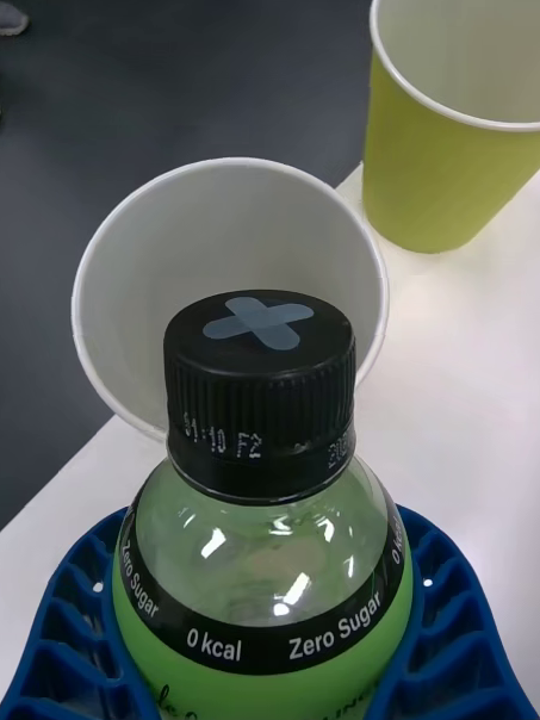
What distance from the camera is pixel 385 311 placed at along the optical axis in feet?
0.970

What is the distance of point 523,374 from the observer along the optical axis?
0.513 metres

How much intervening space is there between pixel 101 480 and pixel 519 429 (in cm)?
44.6

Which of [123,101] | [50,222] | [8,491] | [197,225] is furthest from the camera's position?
[123,101]

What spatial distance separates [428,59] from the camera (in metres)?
0.482

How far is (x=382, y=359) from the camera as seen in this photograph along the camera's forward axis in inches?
20.65

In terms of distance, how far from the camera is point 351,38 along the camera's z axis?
1.649 metres

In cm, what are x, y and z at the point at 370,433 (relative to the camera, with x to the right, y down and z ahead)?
(10.7, 7.8, 50.2)

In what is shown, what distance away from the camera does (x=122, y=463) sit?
50.1 centimetres

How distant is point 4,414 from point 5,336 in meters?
0.233

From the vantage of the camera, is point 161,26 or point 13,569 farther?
point 161,26

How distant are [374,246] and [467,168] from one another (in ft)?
0.497

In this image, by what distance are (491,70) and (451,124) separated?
21.4 centimetres

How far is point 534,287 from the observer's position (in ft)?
1.775

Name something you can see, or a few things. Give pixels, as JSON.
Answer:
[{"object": "plastic bottle", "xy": [262, 569]}]

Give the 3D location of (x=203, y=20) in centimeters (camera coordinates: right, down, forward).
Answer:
(-24.3, -123.7, 168.1)

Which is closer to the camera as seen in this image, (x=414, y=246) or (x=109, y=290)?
(x=109, y=290)

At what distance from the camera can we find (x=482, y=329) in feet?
1.738
